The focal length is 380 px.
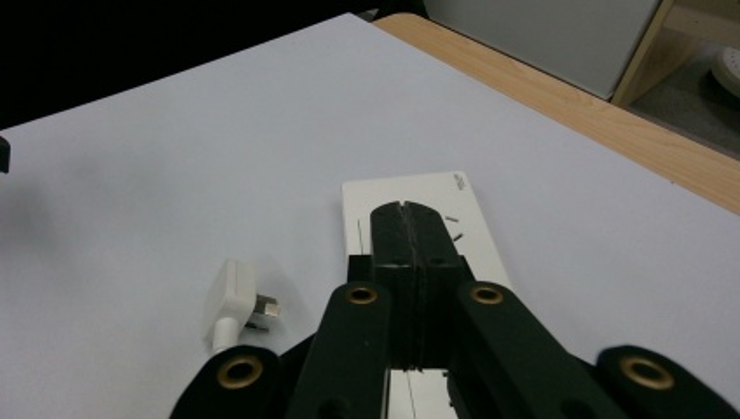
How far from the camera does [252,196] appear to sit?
0.280 meters

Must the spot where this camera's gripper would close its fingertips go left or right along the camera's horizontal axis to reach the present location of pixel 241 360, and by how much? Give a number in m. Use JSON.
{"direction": "left", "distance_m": 0.029}

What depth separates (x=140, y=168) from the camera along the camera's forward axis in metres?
0.304

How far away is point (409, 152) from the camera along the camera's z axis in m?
0.308

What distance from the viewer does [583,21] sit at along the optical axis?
1191 mm

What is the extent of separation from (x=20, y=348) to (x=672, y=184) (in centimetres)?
43.3

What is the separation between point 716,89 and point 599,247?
5.524ft

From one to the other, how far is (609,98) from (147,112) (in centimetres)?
141.2

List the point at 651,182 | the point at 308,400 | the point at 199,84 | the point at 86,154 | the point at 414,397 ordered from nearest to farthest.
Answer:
the point at 308,400 → the point at 414,397 → the point at 651,182 → the point at 86,154 → the point at 199,84

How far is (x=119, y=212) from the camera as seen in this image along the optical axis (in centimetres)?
27.4

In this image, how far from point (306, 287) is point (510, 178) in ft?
0.556

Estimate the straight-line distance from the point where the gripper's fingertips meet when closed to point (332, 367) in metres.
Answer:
0.061

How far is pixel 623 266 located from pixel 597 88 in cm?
129.2

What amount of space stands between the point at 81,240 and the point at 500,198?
294mm

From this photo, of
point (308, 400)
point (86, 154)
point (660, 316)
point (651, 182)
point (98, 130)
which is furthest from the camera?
point (98, 130)

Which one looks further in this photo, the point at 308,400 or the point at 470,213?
the point at 470,213

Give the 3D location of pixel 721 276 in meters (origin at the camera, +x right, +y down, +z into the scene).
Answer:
(0.211, 0.040, 0.225)

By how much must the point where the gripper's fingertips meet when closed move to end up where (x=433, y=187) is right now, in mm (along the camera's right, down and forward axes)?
(33, -23, 134)

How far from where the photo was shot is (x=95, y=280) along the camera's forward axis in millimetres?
237

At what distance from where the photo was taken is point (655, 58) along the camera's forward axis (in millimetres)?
1223

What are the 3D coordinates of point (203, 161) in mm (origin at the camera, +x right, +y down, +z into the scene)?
(-134, -40, 307)

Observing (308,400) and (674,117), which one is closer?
(308,400)

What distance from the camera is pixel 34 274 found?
0.790 ft

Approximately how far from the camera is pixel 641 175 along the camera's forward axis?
282mm

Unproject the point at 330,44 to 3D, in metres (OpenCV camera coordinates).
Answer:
(-0.044, -0.192, 0.436)

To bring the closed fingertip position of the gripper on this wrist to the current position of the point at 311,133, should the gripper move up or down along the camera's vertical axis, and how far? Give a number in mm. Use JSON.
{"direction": "up", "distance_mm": 75}

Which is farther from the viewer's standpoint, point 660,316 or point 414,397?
point 660,316
